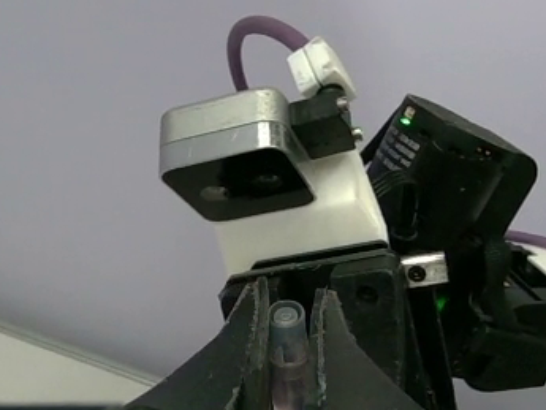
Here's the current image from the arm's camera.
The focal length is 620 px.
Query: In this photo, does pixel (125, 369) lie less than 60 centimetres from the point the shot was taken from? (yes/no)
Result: no
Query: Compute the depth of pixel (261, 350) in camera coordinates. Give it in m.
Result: 0.102 metres.
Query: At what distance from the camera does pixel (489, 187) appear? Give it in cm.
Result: Around 26.5 centimetres.
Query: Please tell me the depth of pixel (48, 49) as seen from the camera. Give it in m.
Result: 0.742 metres or so.
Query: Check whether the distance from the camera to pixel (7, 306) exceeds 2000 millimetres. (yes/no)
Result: no
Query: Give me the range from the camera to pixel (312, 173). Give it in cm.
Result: Roughly 20.8 centimetres from the viewpoint.
